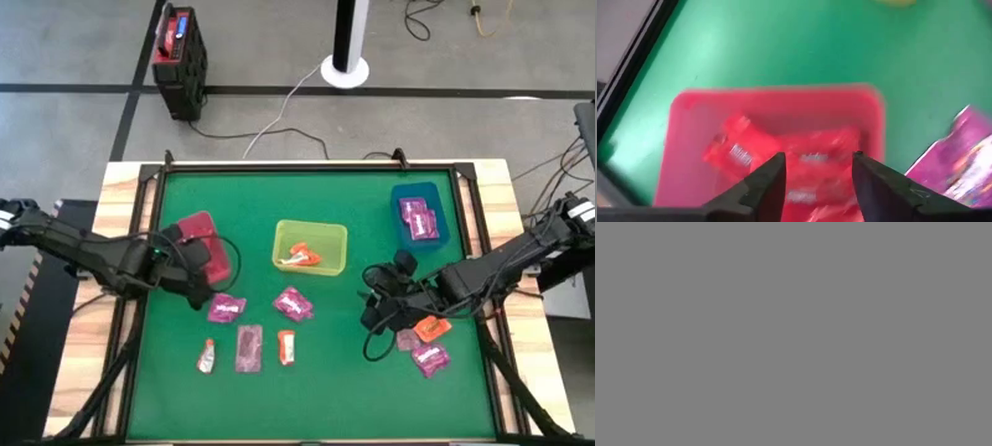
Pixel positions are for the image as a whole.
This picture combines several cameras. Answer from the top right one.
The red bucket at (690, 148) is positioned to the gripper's left.
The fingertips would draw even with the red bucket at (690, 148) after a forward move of 9.5 centimetres.
